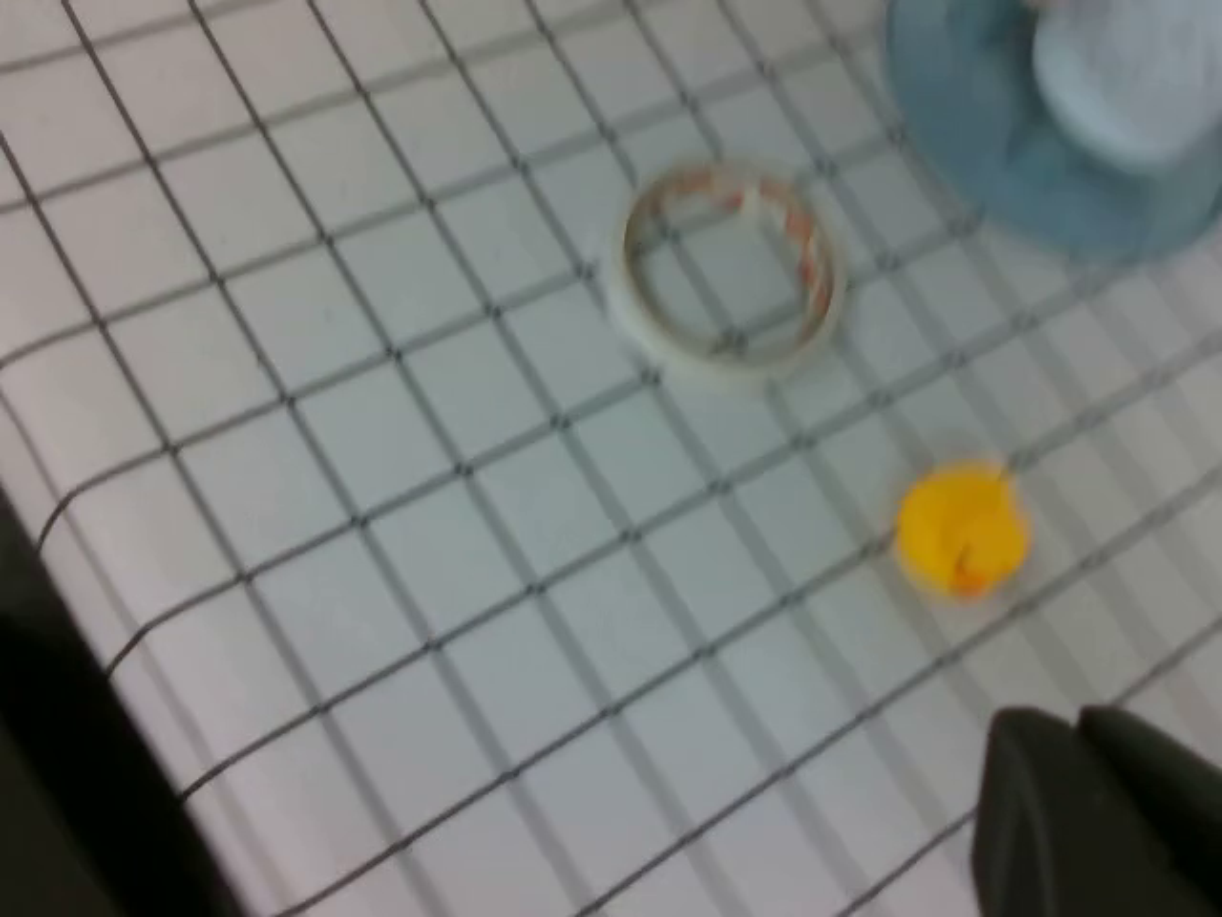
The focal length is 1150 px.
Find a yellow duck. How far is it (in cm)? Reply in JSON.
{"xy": [961, 530], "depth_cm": 39.6}
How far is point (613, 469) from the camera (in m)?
0.398
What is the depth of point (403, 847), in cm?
34.5
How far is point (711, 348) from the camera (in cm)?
42.3
